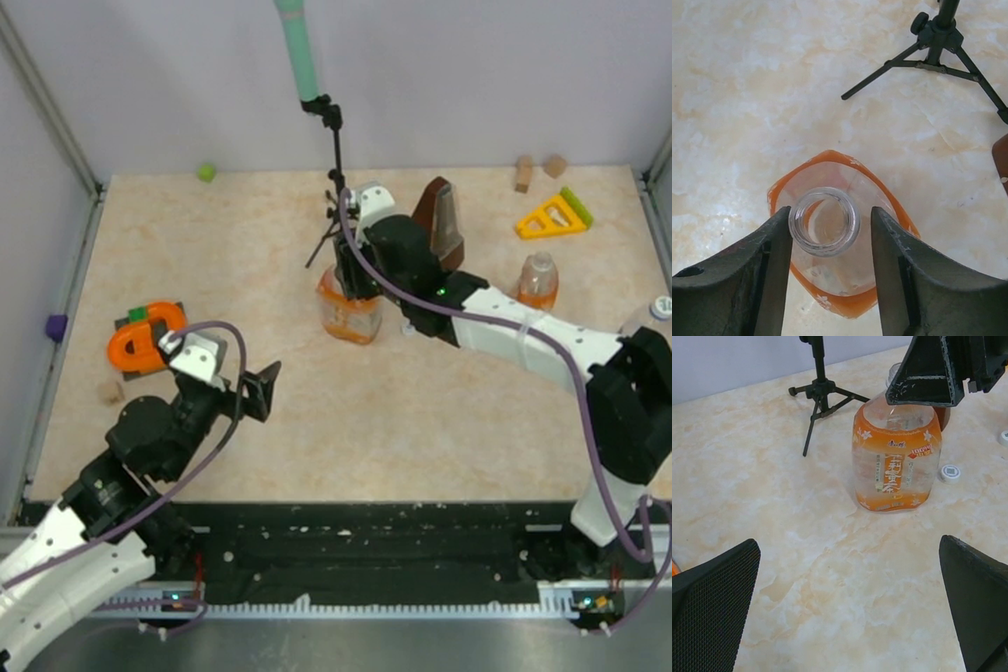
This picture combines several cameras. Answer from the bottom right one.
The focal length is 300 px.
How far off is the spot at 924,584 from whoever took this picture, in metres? approx. 0.364 metres
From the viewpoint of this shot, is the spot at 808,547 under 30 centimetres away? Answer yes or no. no
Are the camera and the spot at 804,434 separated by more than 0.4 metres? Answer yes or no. yes
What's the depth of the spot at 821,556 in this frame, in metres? approx. 0.395 metres
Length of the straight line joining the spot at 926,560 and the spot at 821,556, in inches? approx. 5.3 inches
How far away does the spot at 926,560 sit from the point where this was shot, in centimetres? approx. 38.3 centimetres
